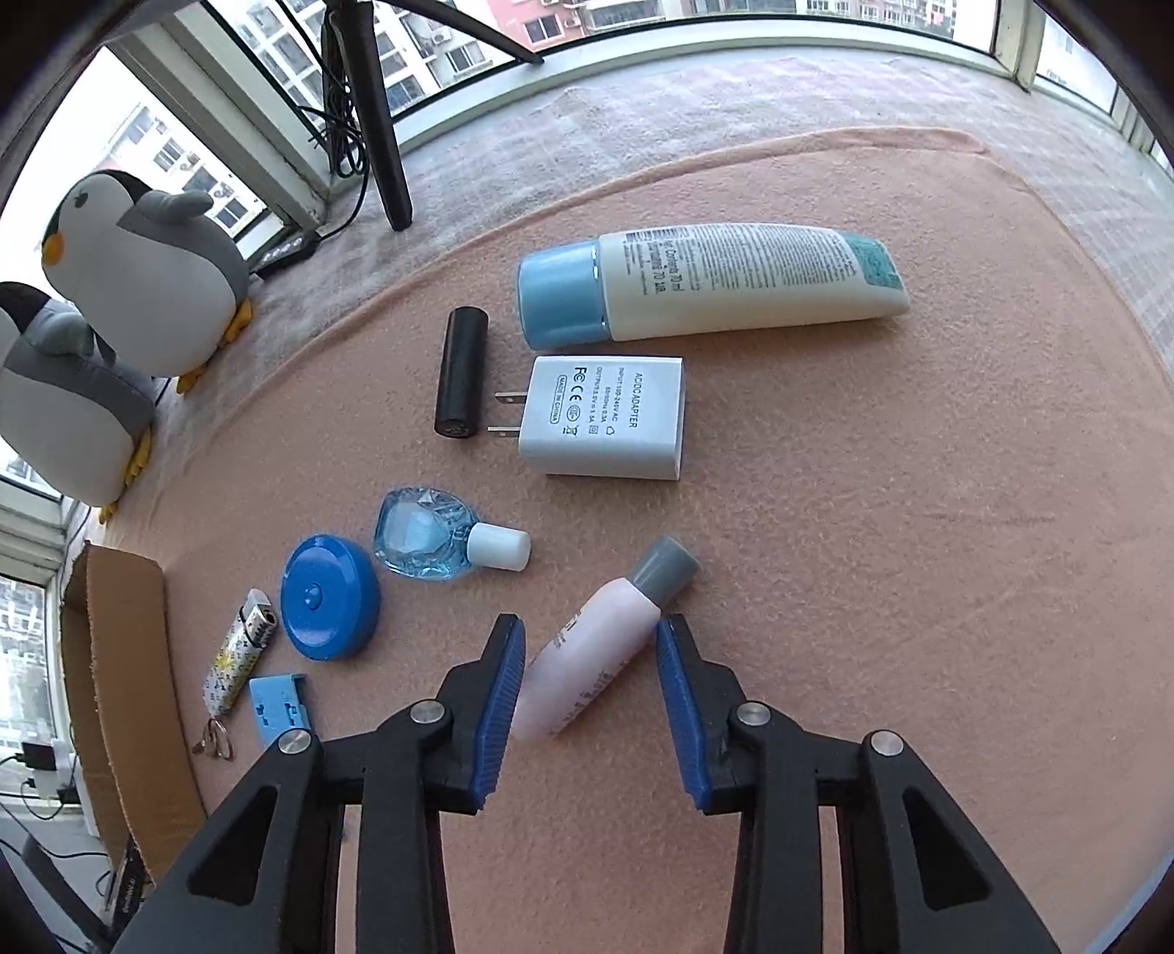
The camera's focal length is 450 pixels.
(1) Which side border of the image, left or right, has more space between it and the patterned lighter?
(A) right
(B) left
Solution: A
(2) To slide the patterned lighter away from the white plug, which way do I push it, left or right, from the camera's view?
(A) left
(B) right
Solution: A
